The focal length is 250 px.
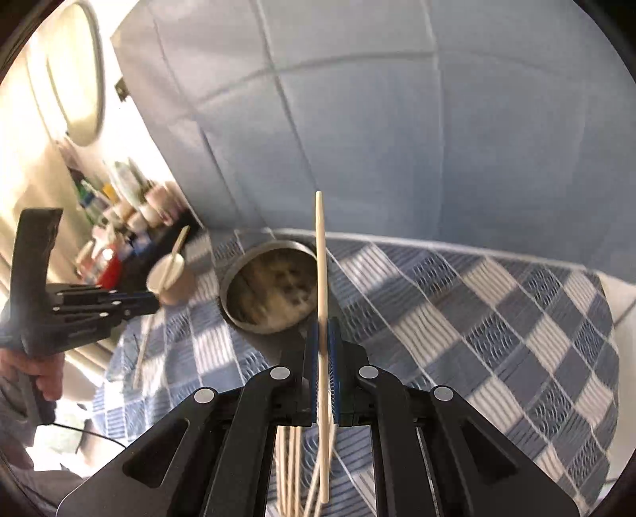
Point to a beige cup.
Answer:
(170, 278)

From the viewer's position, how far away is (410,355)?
28.6 centimetres

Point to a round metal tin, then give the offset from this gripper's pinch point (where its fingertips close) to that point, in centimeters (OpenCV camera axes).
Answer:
(274, 290), offset (-4.6, -1.0, 12.4)

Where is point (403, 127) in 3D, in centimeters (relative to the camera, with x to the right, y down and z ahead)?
(10.7, -16.9, 25.7)

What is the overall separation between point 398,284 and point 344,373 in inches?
12.00

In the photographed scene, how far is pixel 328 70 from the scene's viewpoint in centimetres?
22.8

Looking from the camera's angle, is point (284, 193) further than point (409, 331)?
Yes

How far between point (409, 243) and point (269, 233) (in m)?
0.292

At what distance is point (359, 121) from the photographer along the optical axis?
0.891 feet

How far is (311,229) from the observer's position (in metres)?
0.476

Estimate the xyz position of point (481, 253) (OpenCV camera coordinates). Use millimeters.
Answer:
(282, -19, 351)

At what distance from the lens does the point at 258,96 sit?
0.930 feet

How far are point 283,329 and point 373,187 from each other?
25.9cm

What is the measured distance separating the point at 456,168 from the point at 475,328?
221 millimetres

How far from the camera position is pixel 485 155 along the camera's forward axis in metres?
0.233

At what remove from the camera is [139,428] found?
0.268 m

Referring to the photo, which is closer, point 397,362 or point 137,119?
point 397,362

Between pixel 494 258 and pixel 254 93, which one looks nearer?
pixel 254 93

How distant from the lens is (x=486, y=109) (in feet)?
0.621
